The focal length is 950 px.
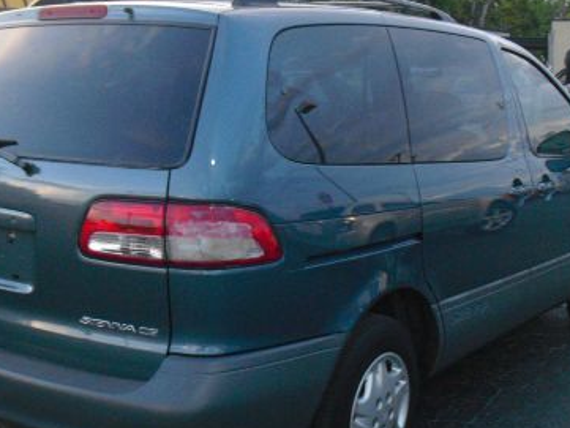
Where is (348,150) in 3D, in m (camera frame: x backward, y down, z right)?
(-3.44, -0.23, 0.23)

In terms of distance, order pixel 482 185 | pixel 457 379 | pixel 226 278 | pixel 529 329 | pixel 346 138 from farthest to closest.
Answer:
pixel 529 329 → pixel 457 379 → pixel 482 185 → pixel 346 138 → pixel 226 278

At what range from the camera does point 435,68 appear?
4.17 metres

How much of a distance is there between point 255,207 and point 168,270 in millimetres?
334

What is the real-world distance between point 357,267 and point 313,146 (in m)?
0.46

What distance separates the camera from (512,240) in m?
4.53

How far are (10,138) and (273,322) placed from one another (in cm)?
114

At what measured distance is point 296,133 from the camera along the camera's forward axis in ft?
10.5

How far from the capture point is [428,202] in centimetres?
380

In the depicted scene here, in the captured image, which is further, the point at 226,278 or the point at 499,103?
the point at 499,103

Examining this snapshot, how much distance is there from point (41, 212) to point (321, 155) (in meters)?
0.97

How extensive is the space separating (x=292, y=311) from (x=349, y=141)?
0.72 m

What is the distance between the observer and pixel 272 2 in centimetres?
362

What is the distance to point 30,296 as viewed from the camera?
3160 mm

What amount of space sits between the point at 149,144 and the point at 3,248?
0.68 metres

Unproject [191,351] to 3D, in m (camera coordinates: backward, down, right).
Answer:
(-2.91, 0.42, -0.29)

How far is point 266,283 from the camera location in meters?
3.00

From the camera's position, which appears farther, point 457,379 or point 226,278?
point 457,379

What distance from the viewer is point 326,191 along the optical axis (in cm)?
323

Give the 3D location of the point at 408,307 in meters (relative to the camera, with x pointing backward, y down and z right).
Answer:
(-3.90, 0.38, 0.50)

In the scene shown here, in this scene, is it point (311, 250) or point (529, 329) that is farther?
point (529, 329)

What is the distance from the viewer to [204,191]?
9.46 feet

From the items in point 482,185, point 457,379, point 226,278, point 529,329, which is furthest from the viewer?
point 529,329
